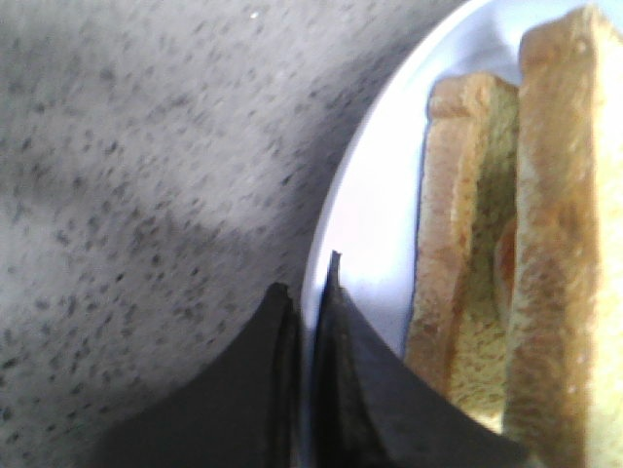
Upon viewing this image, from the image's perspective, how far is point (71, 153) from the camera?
4.79 inches

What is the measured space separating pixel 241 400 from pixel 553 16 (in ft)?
0.530

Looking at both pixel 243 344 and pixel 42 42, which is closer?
pixel 243 344

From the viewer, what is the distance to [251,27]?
14.5cm

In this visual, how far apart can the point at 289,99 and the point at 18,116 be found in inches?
2.90

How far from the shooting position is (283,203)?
5.91 inches

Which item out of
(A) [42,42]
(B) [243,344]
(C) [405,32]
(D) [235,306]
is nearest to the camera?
(B) [243,344]

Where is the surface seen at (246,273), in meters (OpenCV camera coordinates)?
(-0.020, 0.018, 0.144)

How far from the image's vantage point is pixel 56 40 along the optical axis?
0.121 m

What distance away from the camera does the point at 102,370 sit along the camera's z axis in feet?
0.407

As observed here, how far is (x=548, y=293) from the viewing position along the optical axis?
0.110 meters

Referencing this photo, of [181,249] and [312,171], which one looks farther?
[312,171]

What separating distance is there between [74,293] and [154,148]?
4.3cm

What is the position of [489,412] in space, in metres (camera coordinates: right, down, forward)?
(0.051, 0.058, 0.140)

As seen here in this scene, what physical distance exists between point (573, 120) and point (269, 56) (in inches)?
3.41

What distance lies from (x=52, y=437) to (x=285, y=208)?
86mm

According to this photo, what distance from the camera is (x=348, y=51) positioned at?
0.530 ft

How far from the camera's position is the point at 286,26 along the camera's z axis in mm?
150

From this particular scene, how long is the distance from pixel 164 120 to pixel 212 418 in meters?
0.091

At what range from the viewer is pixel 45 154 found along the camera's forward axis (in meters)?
0.119

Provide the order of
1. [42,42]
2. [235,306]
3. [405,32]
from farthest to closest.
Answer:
[405,32], [235,306], [42,42]

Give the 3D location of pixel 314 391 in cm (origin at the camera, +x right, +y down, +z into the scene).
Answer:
(0.1, 4.0, 10.7)

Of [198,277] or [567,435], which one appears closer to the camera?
[567,435]
